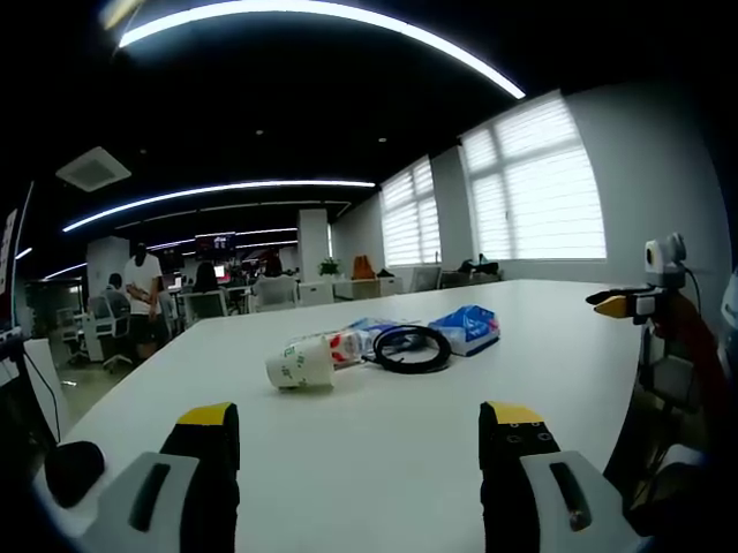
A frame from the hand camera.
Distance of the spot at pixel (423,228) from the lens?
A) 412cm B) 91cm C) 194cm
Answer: A) 412cm
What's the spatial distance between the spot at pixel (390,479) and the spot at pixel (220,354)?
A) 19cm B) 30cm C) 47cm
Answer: C) 47cm
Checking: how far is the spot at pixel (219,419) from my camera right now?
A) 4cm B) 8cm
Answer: B) 8cm
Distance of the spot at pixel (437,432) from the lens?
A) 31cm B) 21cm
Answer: B) 21cm
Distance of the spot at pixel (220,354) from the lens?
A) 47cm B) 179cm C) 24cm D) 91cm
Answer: A) 47cm
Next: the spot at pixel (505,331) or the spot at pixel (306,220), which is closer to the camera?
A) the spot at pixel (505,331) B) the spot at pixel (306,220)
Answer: A) the spot at pixel (505,331)
